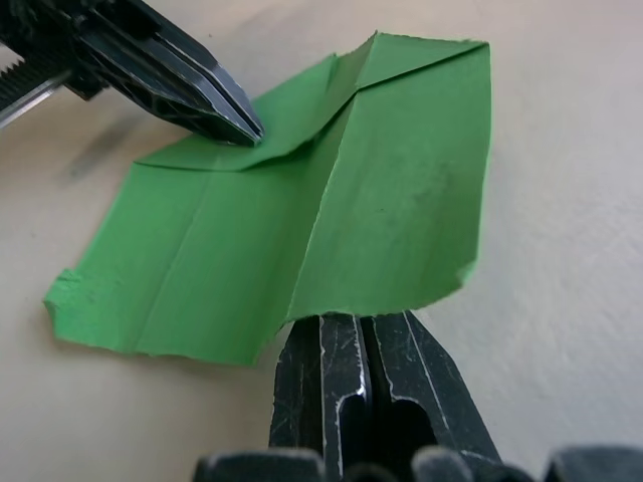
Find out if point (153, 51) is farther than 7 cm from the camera Yes
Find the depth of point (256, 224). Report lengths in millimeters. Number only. 138
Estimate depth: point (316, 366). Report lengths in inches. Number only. 2.5
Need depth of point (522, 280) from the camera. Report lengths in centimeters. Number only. 10.9
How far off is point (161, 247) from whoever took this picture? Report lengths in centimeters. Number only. 14.7
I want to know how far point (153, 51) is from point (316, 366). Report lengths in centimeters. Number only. 13.7
